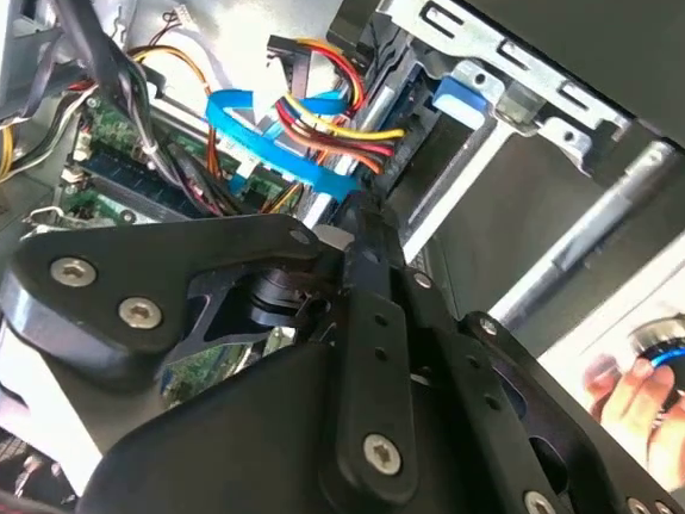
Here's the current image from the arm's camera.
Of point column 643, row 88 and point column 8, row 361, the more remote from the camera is point column 643, row 88.
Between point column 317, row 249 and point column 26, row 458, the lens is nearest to point column 317, row 249.
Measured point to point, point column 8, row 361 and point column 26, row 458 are 33.8 centimetres apart.
